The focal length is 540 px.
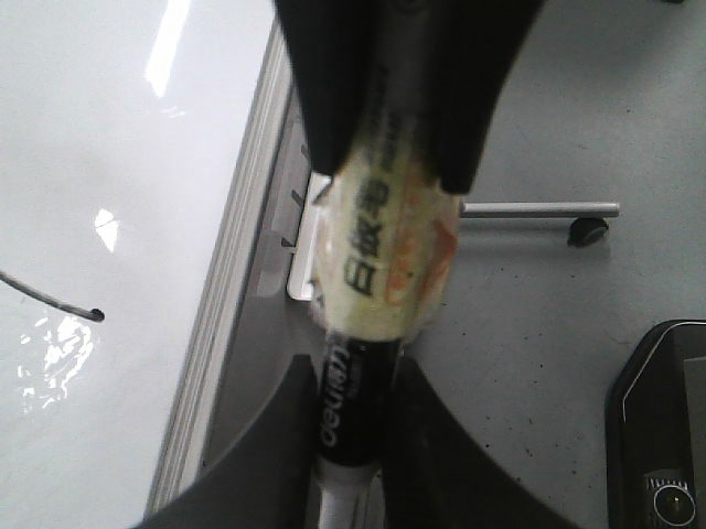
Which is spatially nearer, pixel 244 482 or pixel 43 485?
pixel 244 482

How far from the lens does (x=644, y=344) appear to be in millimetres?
882

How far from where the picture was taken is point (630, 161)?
1077 millimetres

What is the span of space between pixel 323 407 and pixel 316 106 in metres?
0.054

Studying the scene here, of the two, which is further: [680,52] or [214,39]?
[680,52]

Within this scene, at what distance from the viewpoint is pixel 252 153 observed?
284 mm

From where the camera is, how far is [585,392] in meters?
0.937

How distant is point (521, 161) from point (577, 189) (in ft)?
0.415

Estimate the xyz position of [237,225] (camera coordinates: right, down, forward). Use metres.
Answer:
(-0.058, -0.008, 0.271)

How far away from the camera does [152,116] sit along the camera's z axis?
262 mm

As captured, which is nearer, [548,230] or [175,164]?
[175,164]

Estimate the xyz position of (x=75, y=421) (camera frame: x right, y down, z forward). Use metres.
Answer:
(-0.111, 0.072, 0.219)

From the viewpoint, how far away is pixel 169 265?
252 millimetres

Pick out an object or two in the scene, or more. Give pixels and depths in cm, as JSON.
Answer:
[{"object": "board", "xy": [121, 143], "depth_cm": 25.1}]

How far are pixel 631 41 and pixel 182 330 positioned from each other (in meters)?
1.242

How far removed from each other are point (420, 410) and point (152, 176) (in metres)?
0.205

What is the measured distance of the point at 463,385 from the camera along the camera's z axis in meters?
1.007

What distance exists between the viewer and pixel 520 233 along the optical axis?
42.69 inches
